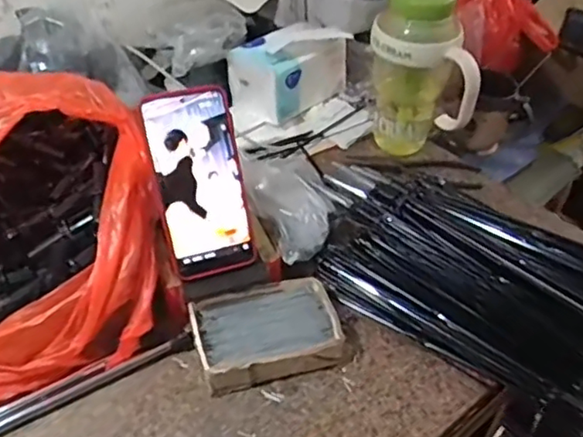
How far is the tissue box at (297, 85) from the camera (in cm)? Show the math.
Opposite edges: (229, 86), (352, 38)
True size parallel to the image plane ≈ 17.8 cm
Size in the image = sqrt((352 - 229)^2 + (86 - 38)^2) = 132 px
Focal length ≈ 600 px
Depth = focal length * true size / size in the image = 600 * 17.8 / 132 = 80.9 cm
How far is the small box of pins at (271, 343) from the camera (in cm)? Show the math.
Opposite edges: (196, 351), (338, 314)
True size parallel to the image plane ≈ 13.7 cm
Size in the image = sqrt((338 - 196)^2 + (351 - 314)^2) = 147 px
Depth = focal length * true size / size in the image = 600 * 13.7 / 147 = 55.9 cm
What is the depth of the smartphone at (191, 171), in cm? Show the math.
Opposite edges: (180, 90), (222, 272)
True size parallel to the image plane ≈ 16.7 cm
Size in the image = sqrt((222 - 180)^2 + (272 - 90)^2) = 187 px
Depth = focal length * true size / size in the image = 600 * 16.7 / 187 = 53.6 cm
